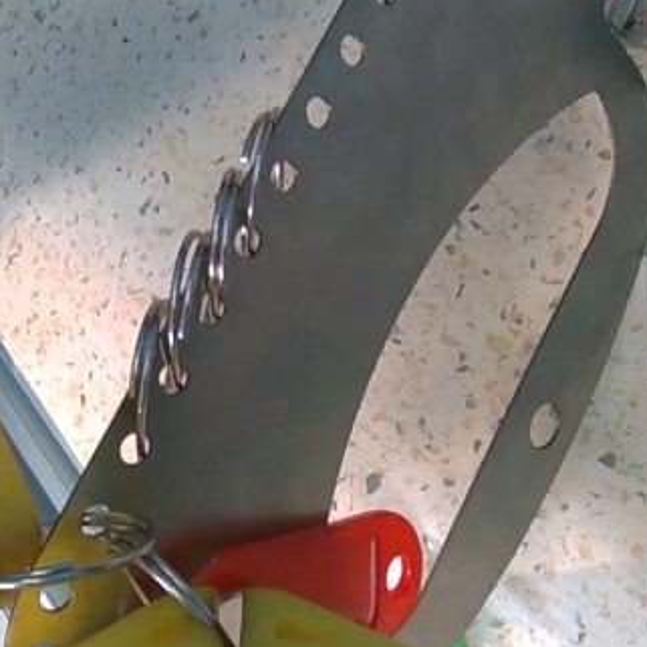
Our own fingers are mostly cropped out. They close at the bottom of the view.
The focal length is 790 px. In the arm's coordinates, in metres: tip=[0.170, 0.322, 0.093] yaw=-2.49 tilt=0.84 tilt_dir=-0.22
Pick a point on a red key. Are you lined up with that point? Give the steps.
Red key: at (355, 565)
Where the gripper would land if lowered straight down: (367, 593)
Offset right in the picture: about -0.001 m
Offset up in the picture: about 0.004 m
Picture right, in the arm's axes = (cos(yaw), sin(yaw)) = (cos(-2.49), sin(-2.49)) = (-0.795, -0.606)
Picture up, in the arm's axes = (-sin(yaw), cos(yaw)) = (0.606, -0.795)
Move = offset right * picture right + offset up * picture up = -0.001 * (-0.795, -0.606) + 0.004 * (0.606, -0.795) = (0.003, -0.003) m
New position = tip + move = (0.170, 0.322) + (0.003, -0.003) = (0.173, 0.319) m
Length of the move = sqrt(0.003^2 + (-0.003)^2) = 0.004 m
Lined up (within 0.02 m)? 0.004 < 0.02, so yes
